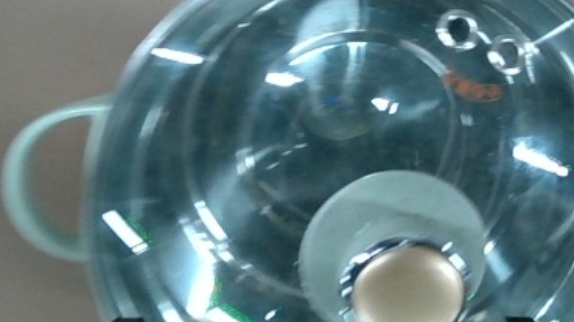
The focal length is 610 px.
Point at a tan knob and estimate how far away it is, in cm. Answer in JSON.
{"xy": [409, 293], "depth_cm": 19.4}
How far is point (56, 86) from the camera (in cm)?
35.6
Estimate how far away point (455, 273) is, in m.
0.195
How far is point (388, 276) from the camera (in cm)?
19.2
